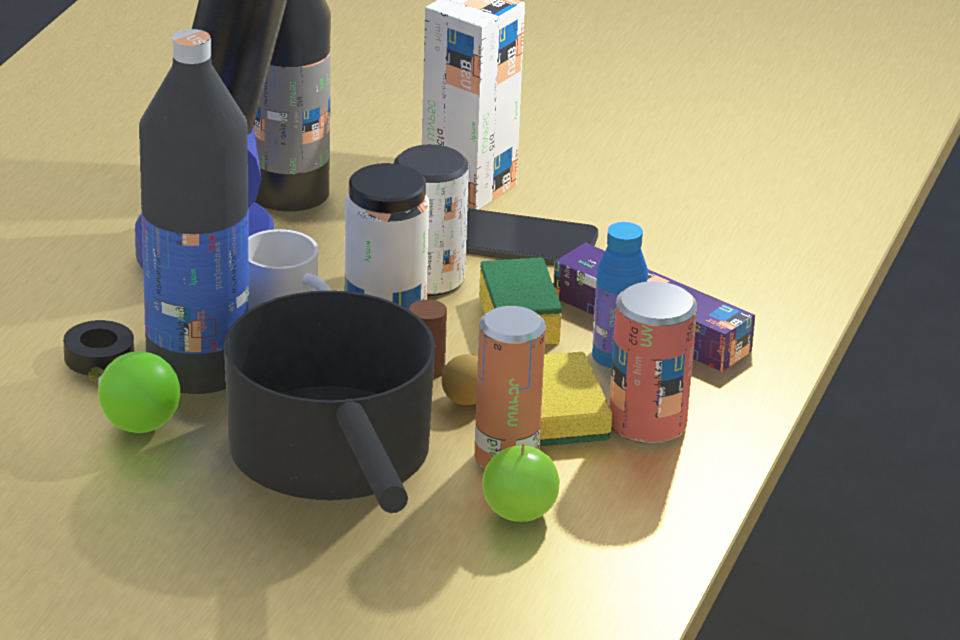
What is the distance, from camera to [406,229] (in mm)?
2540

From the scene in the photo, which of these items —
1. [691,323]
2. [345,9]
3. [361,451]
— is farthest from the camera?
[345,9]

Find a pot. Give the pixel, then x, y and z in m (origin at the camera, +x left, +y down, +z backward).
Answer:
[330, 366], at (0.126, 0.039, -2.528)

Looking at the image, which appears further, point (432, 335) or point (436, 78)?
point (436, 78)

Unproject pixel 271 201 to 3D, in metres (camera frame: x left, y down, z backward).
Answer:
(0.194, -0.110, -2.795)

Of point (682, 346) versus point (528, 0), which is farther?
point (528, 0)

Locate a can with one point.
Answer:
[652, 362]

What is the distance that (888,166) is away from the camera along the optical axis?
9.552 feet

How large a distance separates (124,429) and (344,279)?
0.26 metres

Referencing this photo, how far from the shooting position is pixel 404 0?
10.472 ft

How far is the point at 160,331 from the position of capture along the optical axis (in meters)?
2.51

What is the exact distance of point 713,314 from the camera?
102.04 inches

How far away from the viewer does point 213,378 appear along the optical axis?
2.52 meters

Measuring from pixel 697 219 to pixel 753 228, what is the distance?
0.175 feet

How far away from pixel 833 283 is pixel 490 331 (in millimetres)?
464

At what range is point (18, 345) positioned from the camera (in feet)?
8.48

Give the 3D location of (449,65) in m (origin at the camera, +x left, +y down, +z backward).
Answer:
(0.028, -0.233, -2.752)

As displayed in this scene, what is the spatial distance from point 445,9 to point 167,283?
1.399ft

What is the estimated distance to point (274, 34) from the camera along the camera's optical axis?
2.59 metres
